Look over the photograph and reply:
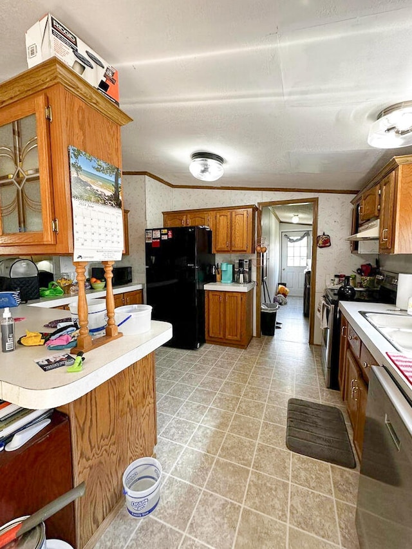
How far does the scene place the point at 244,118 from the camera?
5.70 ft

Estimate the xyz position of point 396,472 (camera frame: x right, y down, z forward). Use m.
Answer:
(0.66, 0.69, 0.81)

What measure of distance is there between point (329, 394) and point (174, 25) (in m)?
3.03

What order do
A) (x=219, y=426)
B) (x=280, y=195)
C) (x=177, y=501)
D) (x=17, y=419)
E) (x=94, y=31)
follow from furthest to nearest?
(x=280, y=195) → (x=219, y=426) → (x=177, y=501) → (x=94, y=31) → (x=17, y=419)

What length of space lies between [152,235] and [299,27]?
2839 mm

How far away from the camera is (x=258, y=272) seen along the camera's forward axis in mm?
3953

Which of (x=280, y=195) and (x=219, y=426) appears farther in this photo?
(x=280, y=195)

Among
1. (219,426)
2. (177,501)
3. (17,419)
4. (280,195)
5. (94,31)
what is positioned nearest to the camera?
(17,419)

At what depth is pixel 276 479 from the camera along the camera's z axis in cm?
147

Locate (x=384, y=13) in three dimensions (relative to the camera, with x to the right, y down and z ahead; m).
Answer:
(0.70, -1.02, 0.91)

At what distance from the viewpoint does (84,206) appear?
102cm

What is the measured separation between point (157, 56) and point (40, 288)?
284cm

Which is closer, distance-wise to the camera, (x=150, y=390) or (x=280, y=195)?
(x=150, y=390)

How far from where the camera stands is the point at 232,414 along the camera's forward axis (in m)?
2.07

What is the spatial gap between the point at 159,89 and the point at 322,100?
1031 mm

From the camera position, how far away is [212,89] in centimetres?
146

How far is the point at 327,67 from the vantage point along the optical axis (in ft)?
3.92

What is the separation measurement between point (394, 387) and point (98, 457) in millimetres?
1375

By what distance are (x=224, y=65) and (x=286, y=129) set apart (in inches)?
30.6

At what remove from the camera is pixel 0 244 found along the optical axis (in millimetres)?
1205

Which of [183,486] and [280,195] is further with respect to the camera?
[280,195]

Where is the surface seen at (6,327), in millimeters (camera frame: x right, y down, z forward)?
(-941, 249, 1099)

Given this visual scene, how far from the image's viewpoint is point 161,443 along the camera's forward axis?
176cm
